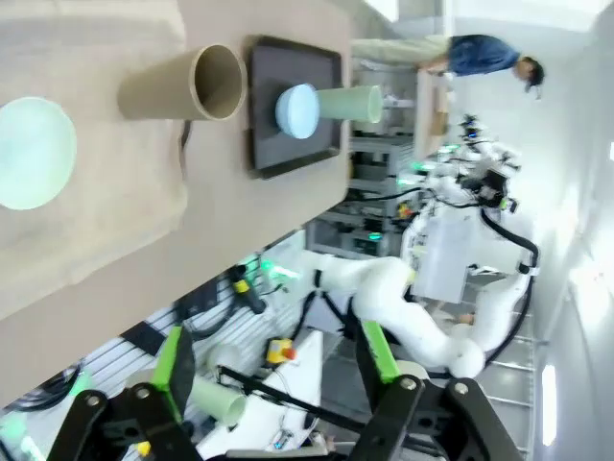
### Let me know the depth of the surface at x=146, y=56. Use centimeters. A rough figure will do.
40cm.

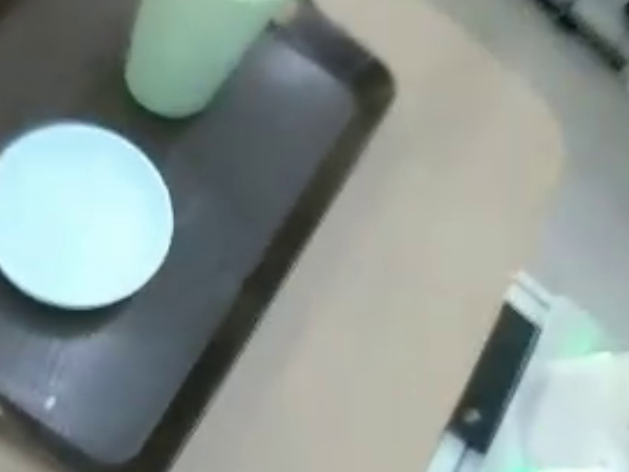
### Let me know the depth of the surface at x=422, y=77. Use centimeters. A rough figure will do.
70cm.

